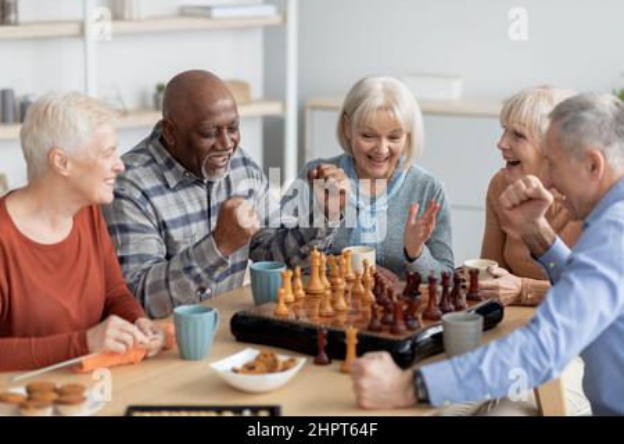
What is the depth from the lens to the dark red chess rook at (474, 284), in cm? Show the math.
Edge pixels: (472, 267), (473, 301)
Real span across the view ~ 7.5 cm
Span in pixels = sqrt((473 - 472)**2 + (301 - 267)**2) = 34 px
Focal length ~ 1160 px
Depth = focal length * real span / span in pixels = 1160 * 7.5 / 34 = 255.9 cm
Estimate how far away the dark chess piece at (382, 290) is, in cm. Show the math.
Edge pixels: (381, 276), (384, 304)
Real span across the view ~ 6.1 cm
Span in pixels = sqrt((384 - 381)**2 + (304 - 276)**2) = 28 px
Depth = focal length * real span / span in pixels = 1160 * 6.1 / 28 = 252.7 cm
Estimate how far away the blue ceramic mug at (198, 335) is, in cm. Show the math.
Edge pixels: (195, 304), (195, 360)
Real span across the view ~ 11.1 cm
Span in pixels = 360 - 304 = 56 px
Depth = focal length * real span / span in pixels = 1160 * 11.1 / 56 = 229.9 cm
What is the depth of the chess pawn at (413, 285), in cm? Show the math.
Edge pixels: (413, 272), (411, 298)
Real span across the view ~ 5.9 cm
Span in pixels = sqrt((413 - 411)**2 + (298 - 272)**2) = 26 px
Depth = focal length * real span / span in pixels = 1160 * 5.9 / 26 = 263.2 cm
